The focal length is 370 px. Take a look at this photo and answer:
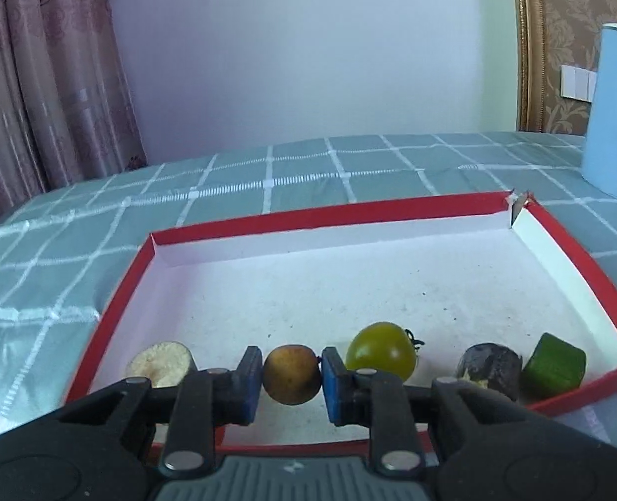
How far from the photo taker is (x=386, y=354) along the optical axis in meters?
0.17

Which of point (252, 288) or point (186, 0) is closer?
point (252, 288)

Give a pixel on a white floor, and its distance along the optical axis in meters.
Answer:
[353,278], 0.262 meters

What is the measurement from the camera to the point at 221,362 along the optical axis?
0.21m

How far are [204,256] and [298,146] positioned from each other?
1.057 feet

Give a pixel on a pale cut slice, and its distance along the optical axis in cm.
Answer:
(161, 361), 16.4 cm

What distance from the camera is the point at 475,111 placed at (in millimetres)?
944

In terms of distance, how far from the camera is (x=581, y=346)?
0.592 ft

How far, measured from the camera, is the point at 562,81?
737mm

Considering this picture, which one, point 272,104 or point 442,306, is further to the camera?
point 272,104

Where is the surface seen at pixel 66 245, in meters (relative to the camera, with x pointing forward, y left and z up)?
(0.358, 0.276, 0.009)

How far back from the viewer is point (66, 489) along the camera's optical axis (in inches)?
1.70

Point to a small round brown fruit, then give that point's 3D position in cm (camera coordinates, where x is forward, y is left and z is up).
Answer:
(291, 373), at (11.9, 0.6, -4.1)

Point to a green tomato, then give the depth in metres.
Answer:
[380,351], 0.168 metres

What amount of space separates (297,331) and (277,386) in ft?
0.34

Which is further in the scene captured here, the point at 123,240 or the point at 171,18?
the point at 171,18

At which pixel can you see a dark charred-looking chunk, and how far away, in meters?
(492, 367), 0.144 meters

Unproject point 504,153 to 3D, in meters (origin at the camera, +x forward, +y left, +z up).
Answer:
(0.484, -0.293, 0.147)

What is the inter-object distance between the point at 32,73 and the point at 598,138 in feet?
3.87

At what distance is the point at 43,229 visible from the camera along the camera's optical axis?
1.342 ft

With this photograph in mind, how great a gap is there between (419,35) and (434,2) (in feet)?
0.37

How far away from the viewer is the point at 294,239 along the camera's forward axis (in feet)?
0.96

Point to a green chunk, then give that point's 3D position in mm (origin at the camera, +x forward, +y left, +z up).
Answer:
(554, 365), at (146, -122, -55)
